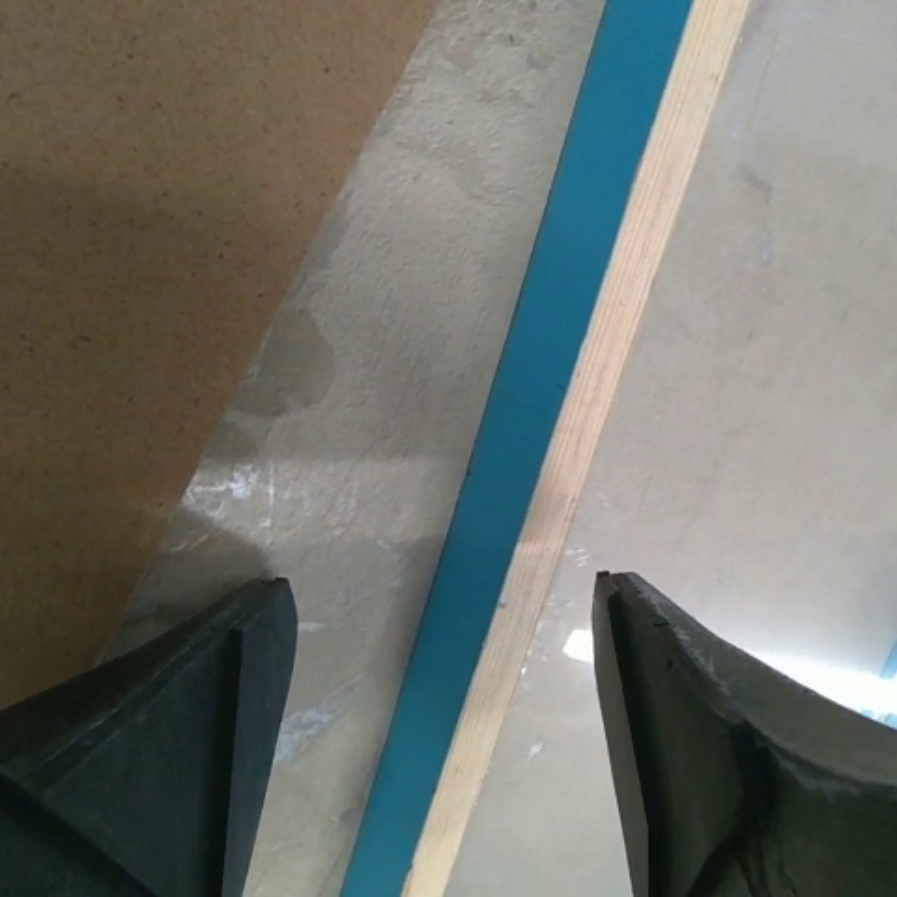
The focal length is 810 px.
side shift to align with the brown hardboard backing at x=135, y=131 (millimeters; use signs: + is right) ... -38
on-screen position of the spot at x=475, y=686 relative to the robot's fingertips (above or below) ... below
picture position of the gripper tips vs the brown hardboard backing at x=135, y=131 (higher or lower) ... lower
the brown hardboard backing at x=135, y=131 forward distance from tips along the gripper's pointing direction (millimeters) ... 19
